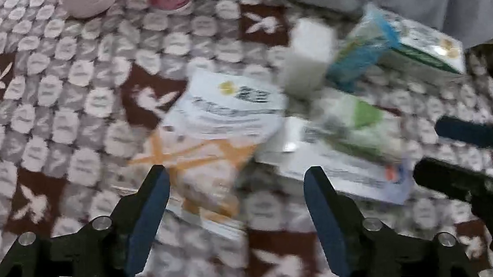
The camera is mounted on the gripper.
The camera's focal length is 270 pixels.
Operator: If you cut the photo in half but wanted to keep the green-and-white packet @ column 354, row 127, which half would you throw away, left or right? Return JSON.
Robot: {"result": "left"}
Operator: Of the two sideways gaps around the green-striped white box @ column 425, row 48, is the gap to the left border the larger one? Return JSON.
Robot: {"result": "yes"}
Operator: If the left half of the photo were blacked out, could you still see the part of the flat white card box @ column 350, row 171? Return JSON.
Robot: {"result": "yes"}
